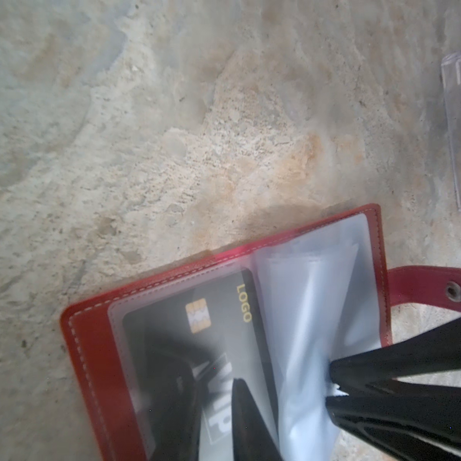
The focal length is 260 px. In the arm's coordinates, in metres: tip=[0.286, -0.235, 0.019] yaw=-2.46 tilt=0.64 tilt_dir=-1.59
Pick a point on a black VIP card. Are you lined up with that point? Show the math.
Black VIP card: at (196, 341)
Where the gripper would land if lowered vertically: (204, 380)
Offset right in the image ~ -0.004 m
Offset up in the image ~ 0.015 m
Image right, in the arm's axes = (cos(yaw), sin(yaw)) = (cos(-2.46), sin(-2.46)) = (-0.777, -0.630)
Image up, in the arm's axes = (-sin(yaw), cos(yaw)) = (0.630, -0.777)
Move = offset right * image right + offset up * image up = -0.004 * (-0.777, -0.630) + 0.015 * (0.630, -0.777) = (0.013, -0.009) m
New position = tip + move = (0.286, -0.235) + (0.013, -0.009) = (0.299, -0.244) m
Length of the move = sqrt(0.013**2 + (-0.009)**2) = 0.016 m
Lined up (within 0.02 m)? 0.016 < 0.02, so yes
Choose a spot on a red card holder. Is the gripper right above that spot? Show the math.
Red card holder: at (442, 287)
Where the gripper would land if lowered vertically: (204, 380)
Offset right in the image ~ 0.108 m
Offset up in the image ~ 0.032 m
Image right, in the arm's axes = (cos(yaw), sin(yaw)) = (cos(-2.46), sin(-2.46)) = (-0.777, -0.630)
Image up, in the arm's axes = (-sin(yaw), cos(yaw)) = (0.630, -0.777)
Move = offset right * image right + offset up * image up = 0.108 * (-0.777, -0.630) + 0.032 * (0.630, -0.777) = (-0.064, -0.093) m
New position = tip + move = (0.286, -0.235) + (-0.064, -0.093) = (0.222, -0.328) m
Length of the move = sqrt((-0.064)**2 + (-0.093)**2) = 0.113 m
Lined up (within 0.02 m)? 0.113 >= 0.02, so no
